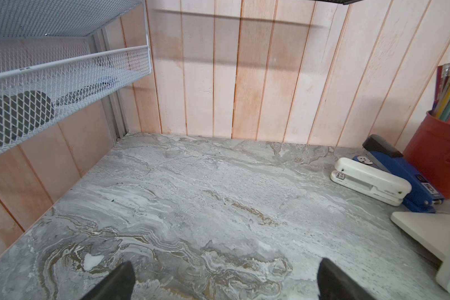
Input: How far must the end effector move forward until its tips are level with the red pencil cup located at (x=443, y=157)?
[1] 4 cm [2] 9 cm [3] 2 cm [4] 20 cm
Output: 4
Input: Sideways, where's the red pencil cup located at (x=443, y=157) compared to the fingertips?
[1] left: 34 cm [2] right: 34 cm
Output: 2
